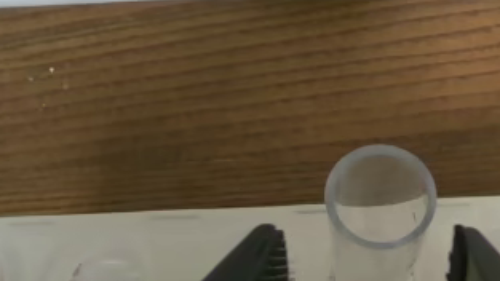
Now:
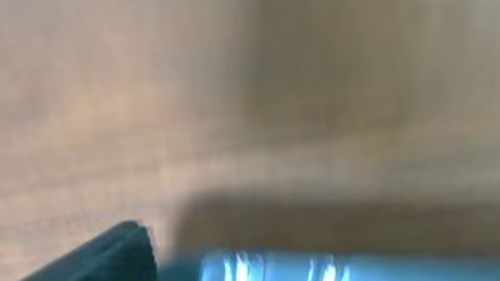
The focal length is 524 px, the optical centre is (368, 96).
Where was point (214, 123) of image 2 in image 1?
out of view
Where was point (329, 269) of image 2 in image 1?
out of view
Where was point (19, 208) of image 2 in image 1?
out of view
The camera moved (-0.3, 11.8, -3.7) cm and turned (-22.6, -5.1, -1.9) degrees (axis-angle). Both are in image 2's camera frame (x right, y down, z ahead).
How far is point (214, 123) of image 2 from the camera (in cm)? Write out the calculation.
Same point in image 1: out of view, so can't triangulate
Depth ≈ 23.8 cm
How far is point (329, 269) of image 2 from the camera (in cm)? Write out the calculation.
Same point in image 1: out of view, so can't triangulate
Depth ≈ 22.7 cm
